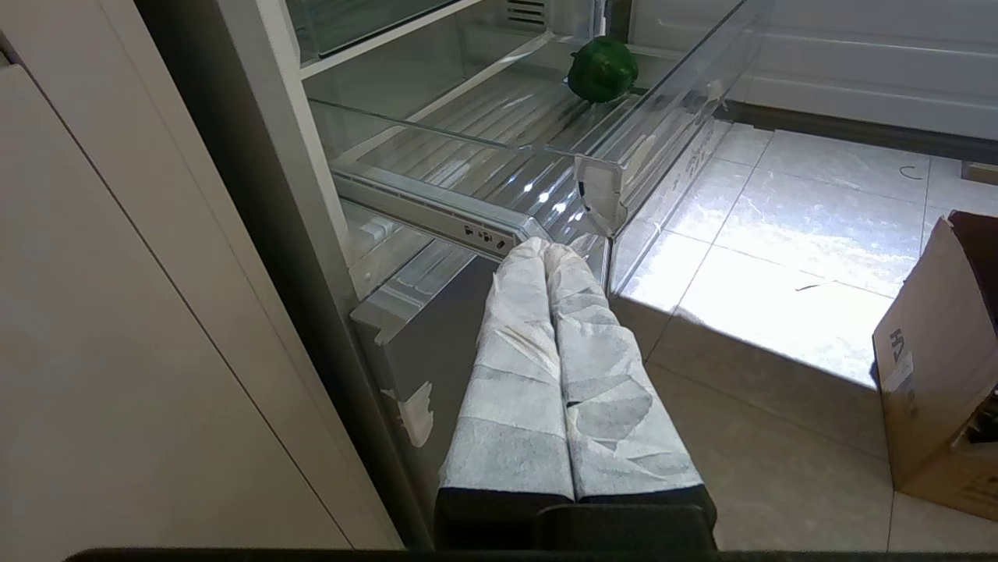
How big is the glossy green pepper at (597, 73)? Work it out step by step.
Real size ≈ 8.2 cm
Edges: (573, 91), (629, 51)
Size in the image = √((629 - 573)² + (91 - 51)²) = 69 px
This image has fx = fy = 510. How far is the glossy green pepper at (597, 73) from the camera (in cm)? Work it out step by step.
Depth = focal length · real size / size in the image = 510 · 8.2 / 69 = 60.6 cm
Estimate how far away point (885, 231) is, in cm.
172.5
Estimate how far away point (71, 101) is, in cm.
27.3
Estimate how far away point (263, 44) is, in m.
0.328
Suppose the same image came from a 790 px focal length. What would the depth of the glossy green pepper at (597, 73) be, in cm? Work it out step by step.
Depth = focal length · real size / size in the image = 790 · 8.2 / 69 = 93.9 cm
